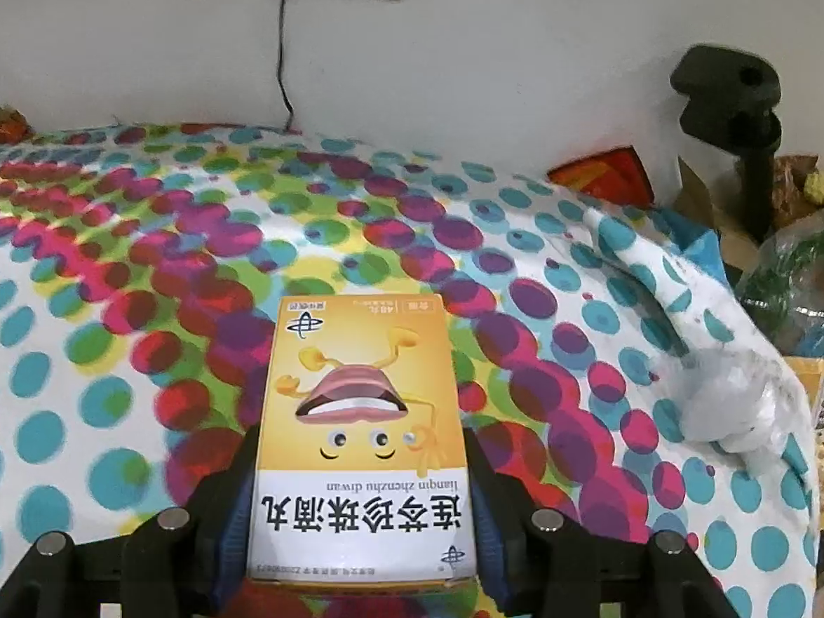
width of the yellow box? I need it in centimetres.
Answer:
5.0 centimeters
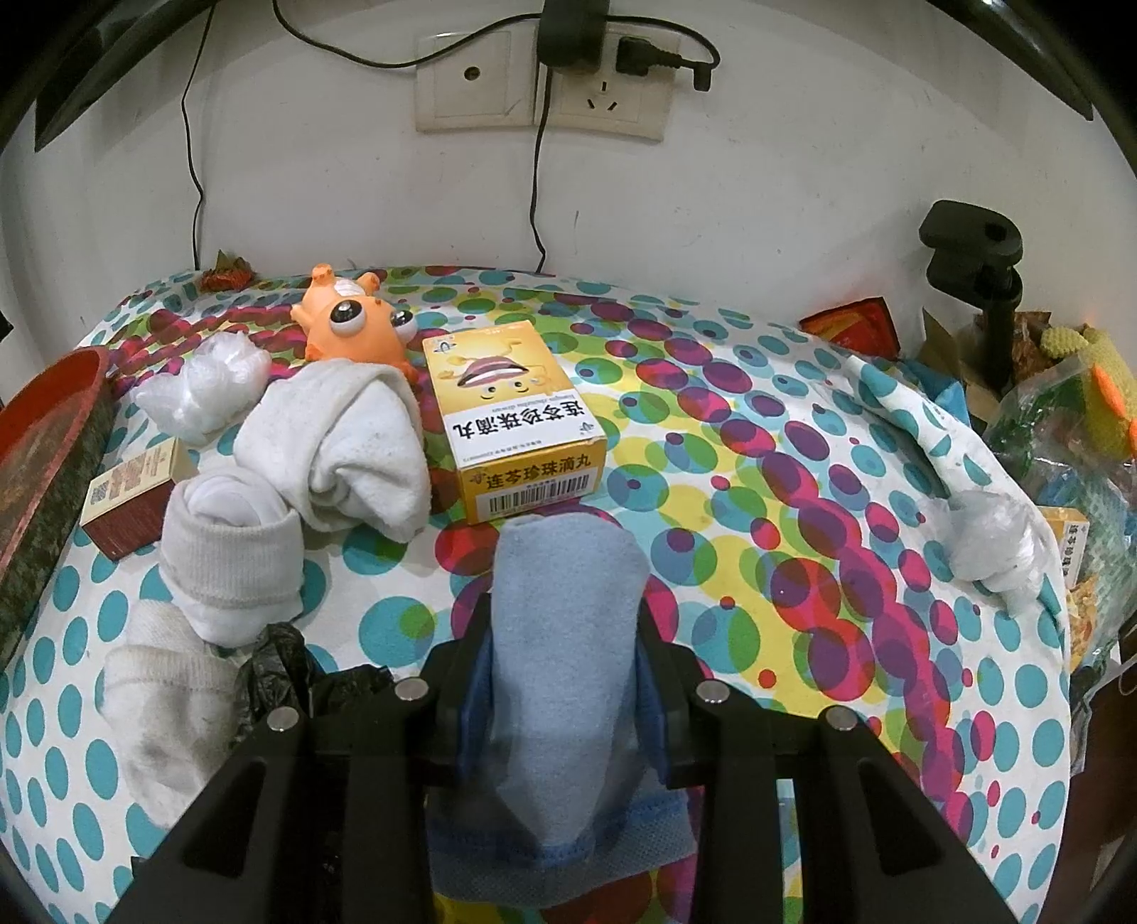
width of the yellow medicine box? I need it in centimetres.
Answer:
5.0 centimeters
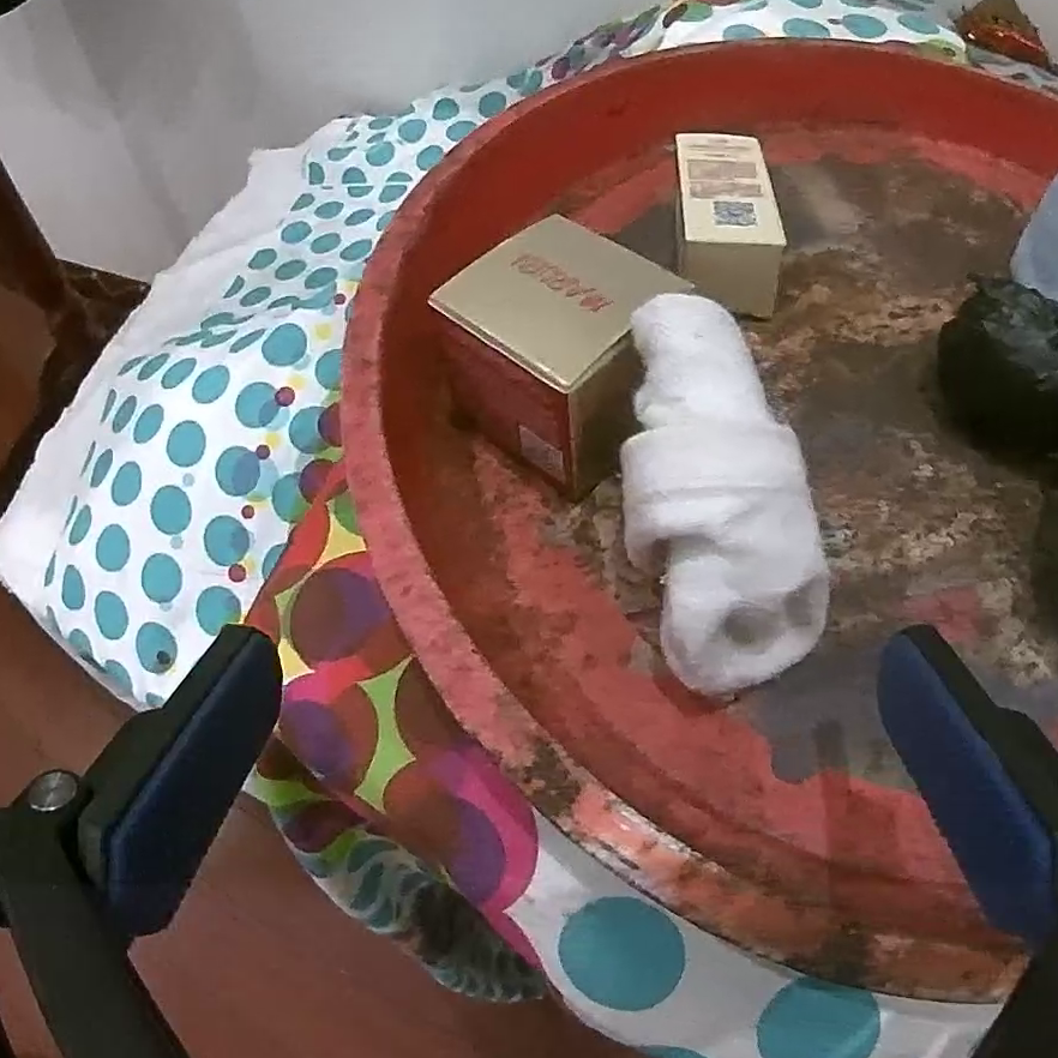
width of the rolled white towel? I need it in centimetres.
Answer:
3.5 centimeters
